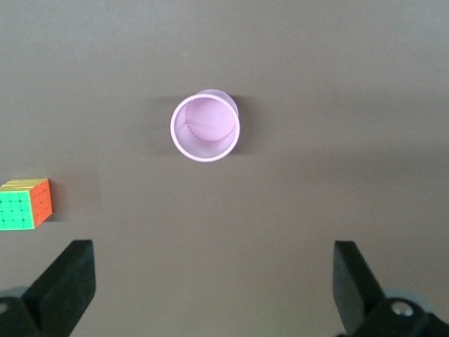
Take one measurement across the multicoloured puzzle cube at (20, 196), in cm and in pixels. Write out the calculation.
True size ~ 7.9 cm
Endpoints: (18, 178), (24, 228)
Size in pixels = sqrt((24 - 18)**2 + (228 - 178)**2) = 50 px
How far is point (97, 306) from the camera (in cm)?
67.4
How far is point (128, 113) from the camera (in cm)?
62.6
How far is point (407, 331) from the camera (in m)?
0.10
